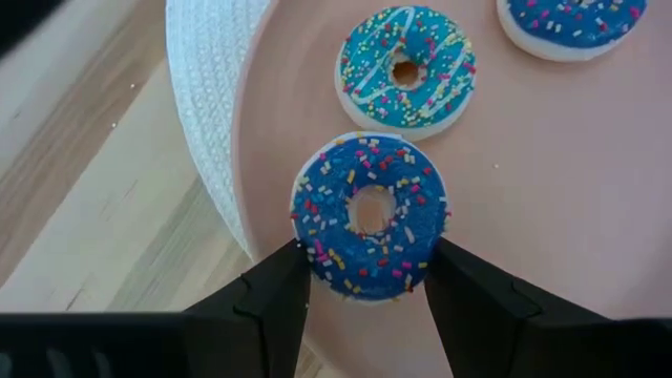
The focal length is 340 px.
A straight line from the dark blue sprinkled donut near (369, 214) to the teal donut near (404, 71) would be two inches long.
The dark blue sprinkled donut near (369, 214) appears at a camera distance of four inches.
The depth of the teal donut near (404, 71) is five inches.
